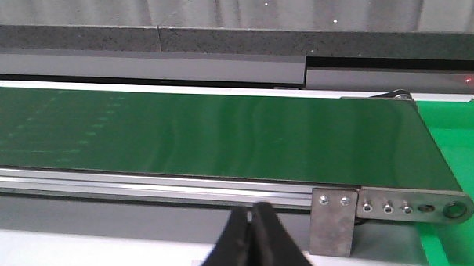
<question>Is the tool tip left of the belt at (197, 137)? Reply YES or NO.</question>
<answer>NO</answer>
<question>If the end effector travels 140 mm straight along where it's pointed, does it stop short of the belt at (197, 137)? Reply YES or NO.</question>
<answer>YES</answer>
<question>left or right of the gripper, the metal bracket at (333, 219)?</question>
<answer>right</answer>
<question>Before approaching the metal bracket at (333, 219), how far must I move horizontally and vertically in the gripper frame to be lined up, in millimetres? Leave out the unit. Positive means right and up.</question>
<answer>63, -99</answer>
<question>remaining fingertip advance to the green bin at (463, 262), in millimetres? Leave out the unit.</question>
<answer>147</answer>
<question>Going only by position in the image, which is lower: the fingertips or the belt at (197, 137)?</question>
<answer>the fingertips</answer>
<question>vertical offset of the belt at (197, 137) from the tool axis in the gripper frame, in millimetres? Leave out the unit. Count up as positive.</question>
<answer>-59</answer>
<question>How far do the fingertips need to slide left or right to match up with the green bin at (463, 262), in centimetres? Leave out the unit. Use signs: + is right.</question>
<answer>16.6</answer>
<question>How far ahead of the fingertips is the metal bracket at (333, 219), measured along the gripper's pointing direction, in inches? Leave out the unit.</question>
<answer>6.1</answer>
